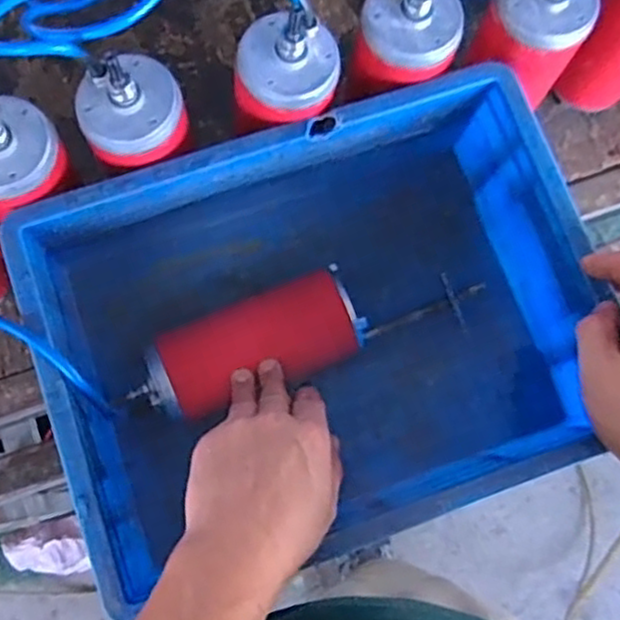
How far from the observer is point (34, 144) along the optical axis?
0.467 meters

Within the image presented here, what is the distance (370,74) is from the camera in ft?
1.788

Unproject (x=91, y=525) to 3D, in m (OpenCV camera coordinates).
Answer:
(-0.143, 0.140, 0.440)

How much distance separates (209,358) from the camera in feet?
2.014

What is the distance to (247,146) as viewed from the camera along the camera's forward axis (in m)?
0.514

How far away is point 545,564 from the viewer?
4.387 feet

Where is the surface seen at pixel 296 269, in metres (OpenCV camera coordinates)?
(-0.013, -0.036, 0.625)

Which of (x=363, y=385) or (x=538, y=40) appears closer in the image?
(x=538, y=40)

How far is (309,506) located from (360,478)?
7.48 inches

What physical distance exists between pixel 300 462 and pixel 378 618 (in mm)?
124

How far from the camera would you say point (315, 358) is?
602mm

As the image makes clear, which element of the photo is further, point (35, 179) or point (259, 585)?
point (35, 179)

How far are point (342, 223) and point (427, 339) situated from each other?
0.416 feet

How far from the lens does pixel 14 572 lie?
1.235 metres

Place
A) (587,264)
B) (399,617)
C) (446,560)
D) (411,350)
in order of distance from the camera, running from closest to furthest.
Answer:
(399,617) < (587,264) < (411,350) < (446,560)

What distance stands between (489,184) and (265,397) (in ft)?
0.897

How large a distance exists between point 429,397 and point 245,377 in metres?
0.167

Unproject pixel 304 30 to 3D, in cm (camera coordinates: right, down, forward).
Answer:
(-0.5, -19.7, 49.2)

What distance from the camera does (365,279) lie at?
62.6 cm

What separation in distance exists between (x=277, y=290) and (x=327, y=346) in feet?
0.232

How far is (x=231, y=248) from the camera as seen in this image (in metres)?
0.613

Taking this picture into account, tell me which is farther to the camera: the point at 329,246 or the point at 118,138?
the point at 329,246

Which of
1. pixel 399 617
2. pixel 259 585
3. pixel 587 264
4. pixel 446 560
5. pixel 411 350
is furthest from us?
pixel 446 560
